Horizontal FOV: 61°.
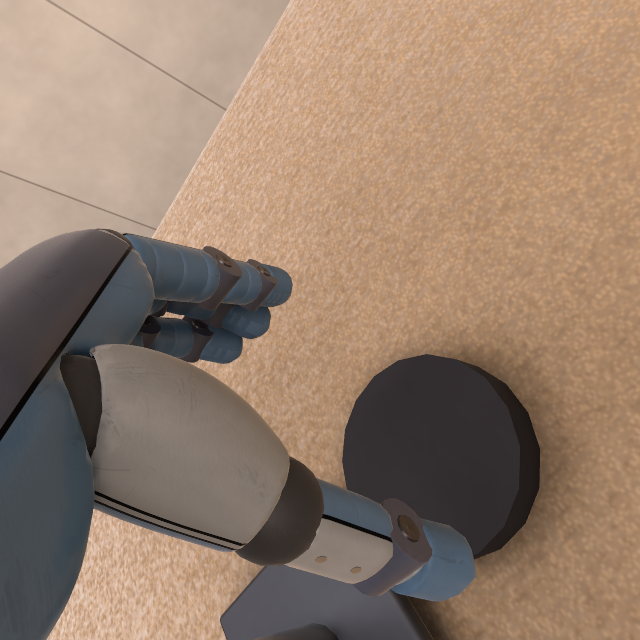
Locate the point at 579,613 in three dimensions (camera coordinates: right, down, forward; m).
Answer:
(0.086, 0.097, 0.178)

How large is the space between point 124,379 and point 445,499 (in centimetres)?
15.5

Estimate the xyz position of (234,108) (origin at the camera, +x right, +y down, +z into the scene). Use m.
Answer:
(-0.063, -0.156, 0.396)

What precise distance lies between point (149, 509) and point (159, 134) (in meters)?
1.107

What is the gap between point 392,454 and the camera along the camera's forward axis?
0.719ft

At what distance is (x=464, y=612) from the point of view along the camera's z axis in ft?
0.668

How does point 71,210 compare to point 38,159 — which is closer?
point 38,159

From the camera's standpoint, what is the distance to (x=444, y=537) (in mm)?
114

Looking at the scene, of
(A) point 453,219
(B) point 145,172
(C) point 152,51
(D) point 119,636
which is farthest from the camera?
(B) point 145,172

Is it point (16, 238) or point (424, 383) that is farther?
point (16, 238)

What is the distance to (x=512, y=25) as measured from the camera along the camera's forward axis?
24.6 cm

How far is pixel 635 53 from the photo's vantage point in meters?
0.205

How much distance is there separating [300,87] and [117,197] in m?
0.869

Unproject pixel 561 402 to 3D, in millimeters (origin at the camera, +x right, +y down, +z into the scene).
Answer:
(88, 30, 196)

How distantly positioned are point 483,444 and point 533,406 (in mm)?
26

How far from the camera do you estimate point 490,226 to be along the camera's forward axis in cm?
23.2

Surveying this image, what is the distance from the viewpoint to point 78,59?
0.923 metres

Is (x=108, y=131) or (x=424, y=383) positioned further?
(x=108, y=131)

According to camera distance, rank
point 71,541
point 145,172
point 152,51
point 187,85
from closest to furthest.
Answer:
point 71,541, point 152,51, point 187,85, point 145,172

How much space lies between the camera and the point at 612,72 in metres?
0.210

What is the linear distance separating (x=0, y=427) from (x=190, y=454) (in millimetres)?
25

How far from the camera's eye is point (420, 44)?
11.13 inches

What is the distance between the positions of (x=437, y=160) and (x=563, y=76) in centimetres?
6.2
